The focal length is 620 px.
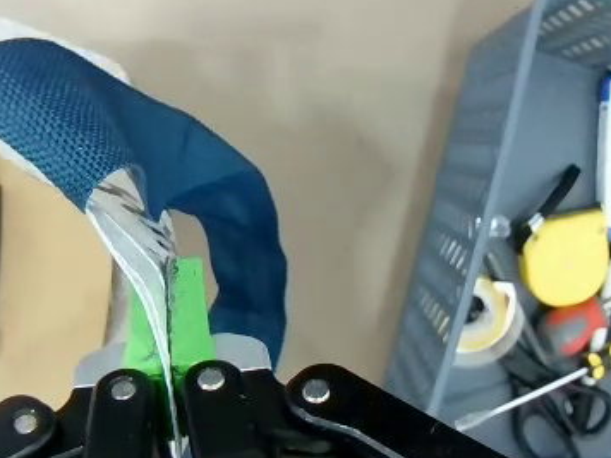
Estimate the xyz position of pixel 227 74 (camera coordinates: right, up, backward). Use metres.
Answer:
(-0.041, 0.080, -0.315)

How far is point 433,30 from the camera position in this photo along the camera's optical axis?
31.3 cm

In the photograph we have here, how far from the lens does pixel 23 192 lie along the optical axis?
285 millimetres

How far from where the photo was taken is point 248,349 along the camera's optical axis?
0.127 metres

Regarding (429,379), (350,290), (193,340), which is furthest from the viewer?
(350,290)

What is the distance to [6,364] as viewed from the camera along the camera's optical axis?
0.976 ft

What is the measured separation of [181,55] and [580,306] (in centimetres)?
27.2

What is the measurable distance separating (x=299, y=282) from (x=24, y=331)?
0.148 meters

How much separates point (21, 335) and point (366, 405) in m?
0.249

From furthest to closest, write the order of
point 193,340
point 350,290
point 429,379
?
point 350,290 > point 429,379 > point 193,340

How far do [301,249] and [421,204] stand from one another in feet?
0.225

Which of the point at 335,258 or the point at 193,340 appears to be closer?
the point at 193,340

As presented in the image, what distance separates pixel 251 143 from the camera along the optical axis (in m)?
0.322

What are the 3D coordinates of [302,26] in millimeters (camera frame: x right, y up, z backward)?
(-2, 104, -311)

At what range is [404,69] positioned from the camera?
0.316 metres

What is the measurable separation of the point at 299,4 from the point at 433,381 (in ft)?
0.647

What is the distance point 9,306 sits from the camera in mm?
294

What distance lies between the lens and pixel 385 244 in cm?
33.4

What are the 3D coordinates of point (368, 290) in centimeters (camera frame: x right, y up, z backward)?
(3.4, -3.4, -33.8)

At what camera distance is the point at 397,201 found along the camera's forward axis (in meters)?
0.329

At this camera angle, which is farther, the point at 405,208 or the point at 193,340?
the point at 405,208

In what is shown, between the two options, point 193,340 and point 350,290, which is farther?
point 350,290
